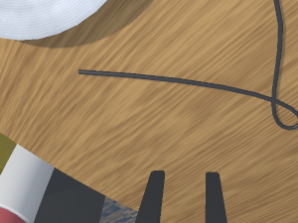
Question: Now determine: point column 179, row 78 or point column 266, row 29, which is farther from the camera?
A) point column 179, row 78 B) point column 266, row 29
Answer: A

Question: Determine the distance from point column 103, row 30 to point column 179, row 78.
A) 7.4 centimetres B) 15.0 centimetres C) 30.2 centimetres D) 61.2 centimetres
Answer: A

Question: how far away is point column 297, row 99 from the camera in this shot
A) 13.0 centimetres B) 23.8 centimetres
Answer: B

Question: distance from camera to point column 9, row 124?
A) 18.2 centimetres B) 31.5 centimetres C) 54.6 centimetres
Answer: B

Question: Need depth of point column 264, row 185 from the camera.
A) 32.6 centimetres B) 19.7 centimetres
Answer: A

